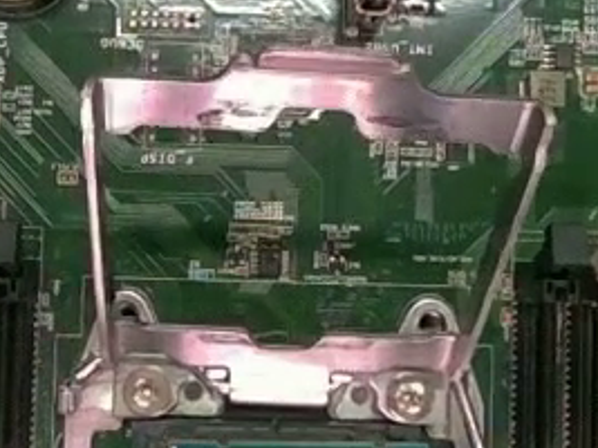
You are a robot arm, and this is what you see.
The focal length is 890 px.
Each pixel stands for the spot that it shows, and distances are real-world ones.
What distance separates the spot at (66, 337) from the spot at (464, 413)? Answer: 7.3 centimetres.
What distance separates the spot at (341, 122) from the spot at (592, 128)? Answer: 4.8 centimetres.
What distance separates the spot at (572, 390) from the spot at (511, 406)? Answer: 1.1 centimetres.
